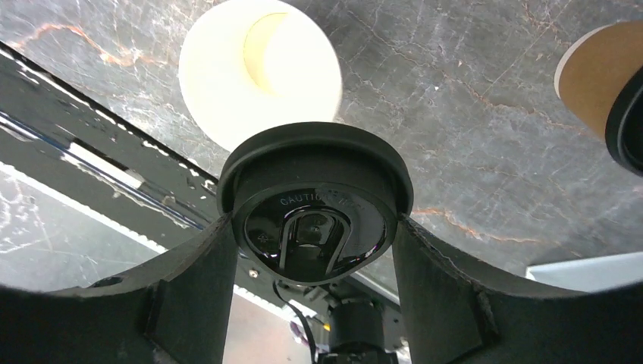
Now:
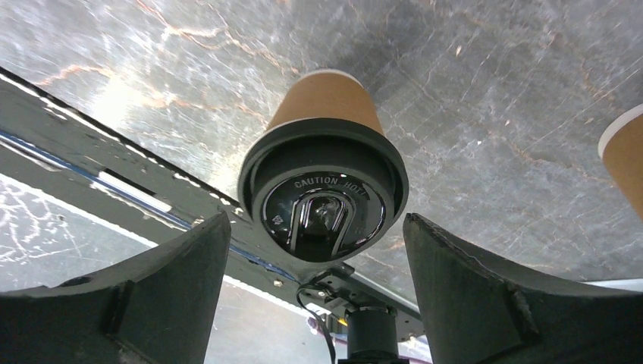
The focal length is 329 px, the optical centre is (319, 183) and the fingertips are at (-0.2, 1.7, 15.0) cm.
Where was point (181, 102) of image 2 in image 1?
[147, 59]
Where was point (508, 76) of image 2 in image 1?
[451, 11]
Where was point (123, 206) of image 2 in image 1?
[93, 182]
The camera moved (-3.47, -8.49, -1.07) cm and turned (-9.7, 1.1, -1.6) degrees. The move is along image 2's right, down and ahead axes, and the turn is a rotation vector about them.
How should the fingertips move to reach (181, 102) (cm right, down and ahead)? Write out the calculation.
In image 1: (147, 59)
Lens distortion: small
With the camera's turn undone = (147, 59) rotated by (9.7, -1.1, 1.6) degrees = (128, -17)
Shift in y = -17 - 102 = -119 px
Pixels from centre = -17 - 183 = -200 px
Depth = (focal length * move down - pixels from centre * move ahead) / shift = (329 * (-8.49) - (-200) * (-1.07)) / (-119) = (-2793.21 - 214) / (-119) = -3007.21 / (-119) = 25.3 cm
Right of the camera = (x - centre x) * depth / focal length = (181 - 319) * 25.3 / 329 = -10.6 cm
Down from the camera = (y - centre y) * depth / focal length = (102 - 183) * 25.3 / 329 = -6.2 cm
Offset = (right, down, depth) - fingertips = (-10.6, -6.2, 25.3) - (-0.2, 1.7, 15.0) = (-10.4, -7.9, 10.3) cm
Would the fingertips close on that exact spot? no
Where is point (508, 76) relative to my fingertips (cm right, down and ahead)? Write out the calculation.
In image 1: (451, 11)
Lens distortion: small
With the camera's turn undone = (451, 11) rotated by (9.7, -1.1, 1.6) degrees = (464, -61)
Shift in y = -61 - 76 = -137 px
Pixels from centre = -61 - 183 = -244 px
Depth = (focal length * move down - pixels from centre * move ahead) / shift = (329 * (-8.49) - (-244) * (-1.07)) / (-137) = (-2793.21 - 261.08) / (-137) = -3054.29 / (-137) = 22.3 cm
Right of the camera = (x - centre x) * depth / focal length = (508 - 319) * 22.3 / 329 = 12.8 cm
Down from the camera = (y - centre y) * depth / focal length = (76 - 183) * 22.3 / 329 = -7.3 cm
Offset = (right, down, depth) - fingertips = (12.8, -7.3, 22.3) - (-0.2, 1.7, 15.0) = (13.0, -9.0, 7.3) cm
Would the fingertips close on that exact spot? no
